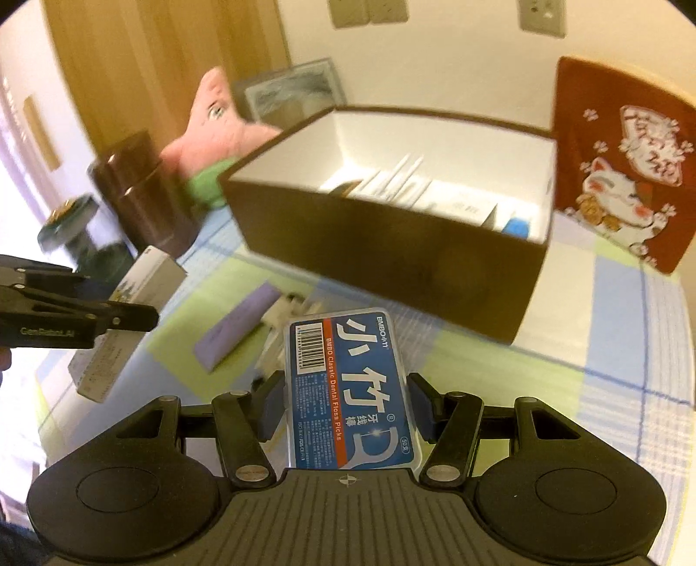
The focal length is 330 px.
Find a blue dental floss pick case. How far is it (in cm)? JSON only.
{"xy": [348, 383], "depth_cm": 12.4}
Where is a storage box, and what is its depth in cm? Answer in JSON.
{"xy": [391, 257], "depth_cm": 27.4}
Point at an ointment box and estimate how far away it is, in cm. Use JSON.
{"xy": [116, 357], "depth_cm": 19.0}
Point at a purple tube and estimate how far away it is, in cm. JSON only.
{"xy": [237, 331], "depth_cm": 31.4}
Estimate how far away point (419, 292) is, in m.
0.29
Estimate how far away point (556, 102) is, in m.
0.28
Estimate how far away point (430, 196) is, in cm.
43.4
